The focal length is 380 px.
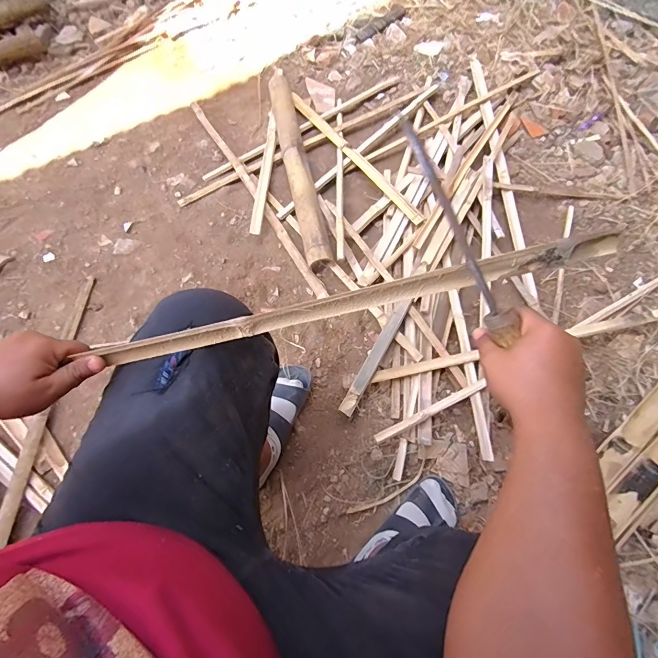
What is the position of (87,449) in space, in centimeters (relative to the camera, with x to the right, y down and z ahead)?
(-25.9, 12.9, 41.1)

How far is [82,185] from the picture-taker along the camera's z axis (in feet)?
3.88

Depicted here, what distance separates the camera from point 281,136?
119.7cm

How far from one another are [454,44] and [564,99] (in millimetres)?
452

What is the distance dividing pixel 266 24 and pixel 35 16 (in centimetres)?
94.3

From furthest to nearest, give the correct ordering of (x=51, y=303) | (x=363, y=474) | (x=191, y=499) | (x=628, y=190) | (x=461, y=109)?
(x=461, y=109) > (x=628, y=190) > (x=51, y=303) > (x=363, y=474) > (x=191, y=499)

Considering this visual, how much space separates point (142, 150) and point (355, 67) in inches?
31.63

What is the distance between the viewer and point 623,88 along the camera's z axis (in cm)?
123.8

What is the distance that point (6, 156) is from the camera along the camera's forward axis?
1.28 m

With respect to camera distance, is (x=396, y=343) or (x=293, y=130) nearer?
(x=396, y=343)

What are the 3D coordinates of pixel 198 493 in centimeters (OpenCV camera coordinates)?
(-13.9, 17.6, 40.9)

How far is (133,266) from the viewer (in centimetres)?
102.2

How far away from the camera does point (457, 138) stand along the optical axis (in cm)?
116.9

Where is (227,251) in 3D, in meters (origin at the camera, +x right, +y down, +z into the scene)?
(-0.275, -0.210, 1.038)

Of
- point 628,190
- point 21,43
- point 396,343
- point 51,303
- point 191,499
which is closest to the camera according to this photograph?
point 191,499

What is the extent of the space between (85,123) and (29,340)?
1.32m

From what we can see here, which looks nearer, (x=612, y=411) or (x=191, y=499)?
(x=191, y=499)

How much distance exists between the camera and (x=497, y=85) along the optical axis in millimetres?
1260

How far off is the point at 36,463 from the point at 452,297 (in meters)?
0.97

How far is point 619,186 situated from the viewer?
1109 millimetres

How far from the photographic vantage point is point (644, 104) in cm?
118.1

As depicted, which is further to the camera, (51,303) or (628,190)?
(628,190)

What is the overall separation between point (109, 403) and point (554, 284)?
1014 millimetres
